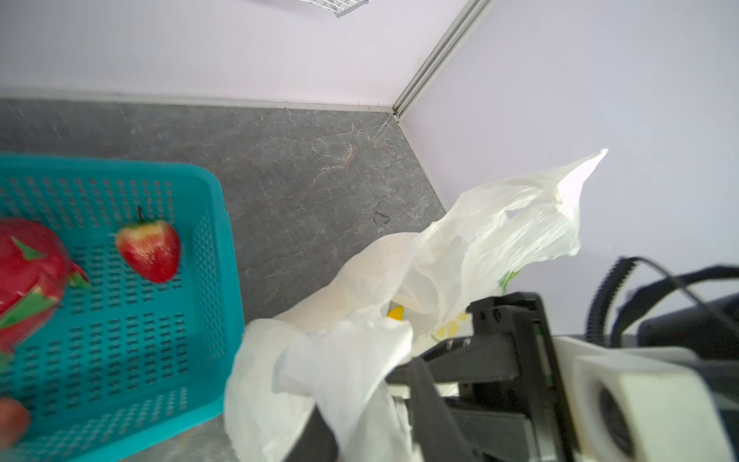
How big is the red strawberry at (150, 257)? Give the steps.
True size ≈ 7.3 cm
Opposite edges: (143, 222), (155, 282)
Apparent size = √((155 − 143)² + (282 − 222)²) = 61 px
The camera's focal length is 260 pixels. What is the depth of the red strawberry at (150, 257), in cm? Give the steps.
Depth = focal length × true size ÷ apparent size = 260 × 7.3 ÷ 61 = 31.1 cm
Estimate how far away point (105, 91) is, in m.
0.404
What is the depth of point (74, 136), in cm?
36.0
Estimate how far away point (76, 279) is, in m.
0.292
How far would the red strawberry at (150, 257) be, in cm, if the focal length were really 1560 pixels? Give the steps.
Depth = focal length × true size ÷ apparent size = 1560 × 7.3 ÷ 61 = 186.7 cm
